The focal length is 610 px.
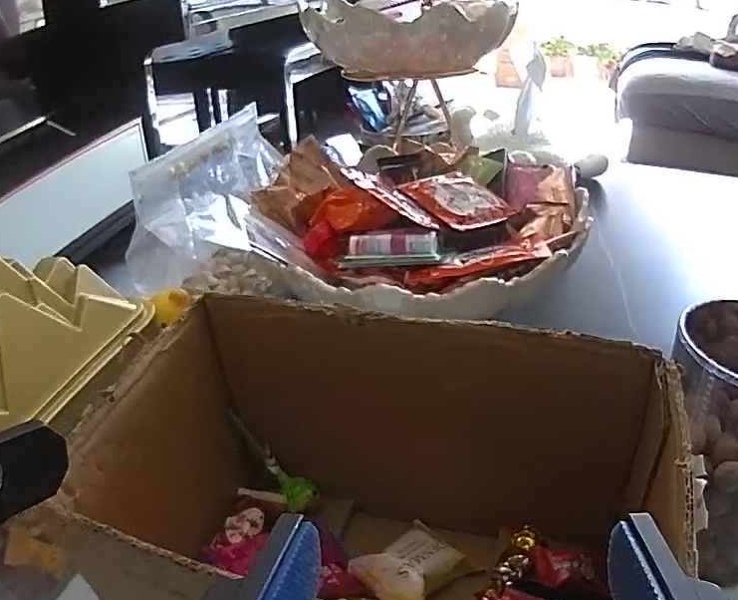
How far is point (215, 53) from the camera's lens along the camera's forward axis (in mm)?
2032

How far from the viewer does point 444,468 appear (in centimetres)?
31.3

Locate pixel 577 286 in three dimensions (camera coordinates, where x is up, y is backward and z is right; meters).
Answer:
(0.015, -0.581, 0.204)

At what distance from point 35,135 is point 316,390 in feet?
5.519

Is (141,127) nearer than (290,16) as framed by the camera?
Yes

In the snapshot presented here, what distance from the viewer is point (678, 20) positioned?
330.5 centimetres

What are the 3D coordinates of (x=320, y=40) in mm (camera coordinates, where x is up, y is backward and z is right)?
(222, -493, -47)

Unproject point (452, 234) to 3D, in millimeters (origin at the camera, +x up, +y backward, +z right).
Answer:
(51, -469, 64)

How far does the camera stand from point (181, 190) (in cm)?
52.3

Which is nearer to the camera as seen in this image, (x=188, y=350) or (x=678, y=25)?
(x=188, y=350)

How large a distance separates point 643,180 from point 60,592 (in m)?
0.863

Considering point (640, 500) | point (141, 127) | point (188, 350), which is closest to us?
point (640, 500)

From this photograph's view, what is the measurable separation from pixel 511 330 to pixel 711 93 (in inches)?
62.98

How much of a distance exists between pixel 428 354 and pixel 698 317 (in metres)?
0.148

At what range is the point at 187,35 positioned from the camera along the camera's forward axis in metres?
1.466

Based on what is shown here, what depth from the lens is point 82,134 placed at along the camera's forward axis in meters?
1.514

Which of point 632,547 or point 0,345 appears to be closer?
point 632,547

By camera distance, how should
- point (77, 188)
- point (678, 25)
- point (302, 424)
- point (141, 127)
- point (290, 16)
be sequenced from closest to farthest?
point (302, 424)
point (77, 188)
point (141, 127)
point (290, 16)
point (678, 25)

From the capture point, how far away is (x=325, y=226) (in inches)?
19.53

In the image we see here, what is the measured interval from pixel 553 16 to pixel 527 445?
13.299 ft

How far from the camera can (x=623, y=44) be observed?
3482 millimetres

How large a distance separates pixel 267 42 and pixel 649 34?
2.712m

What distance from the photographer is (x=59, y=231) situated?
138.6 cm
